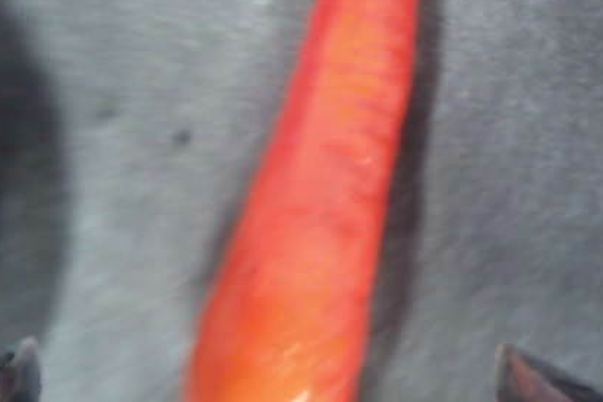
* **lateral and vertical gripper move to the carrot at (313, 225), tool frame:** Right by 0.9 cm and up by 2.2 cm.
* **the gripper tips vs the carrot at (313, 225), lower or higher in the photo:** Lower.
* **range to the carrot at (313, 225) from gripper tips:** 3.1 cm.
